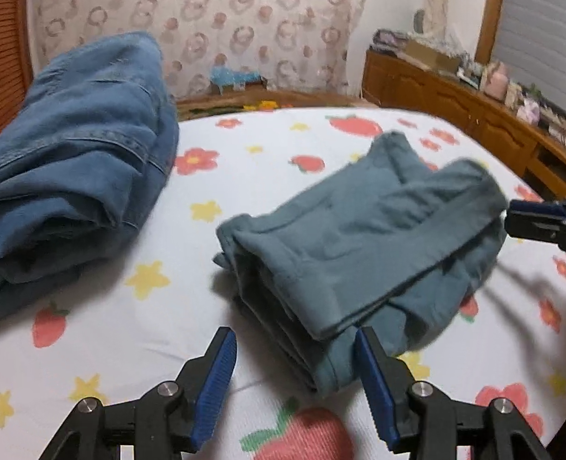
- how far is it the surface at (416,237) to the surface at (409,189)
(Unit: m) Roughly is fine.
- 0.04 m
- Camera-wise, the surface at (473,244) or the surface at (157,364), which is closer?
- the surface at (157,364)
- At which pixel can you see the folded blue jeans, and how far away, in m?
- (57,176), 0.12 m
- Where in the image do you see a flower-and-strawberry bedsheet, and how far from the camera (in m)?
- (117,348), 0.13 m
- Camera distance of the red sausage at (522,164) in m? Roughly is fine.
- I can't tell, because I don't see any red sausage.
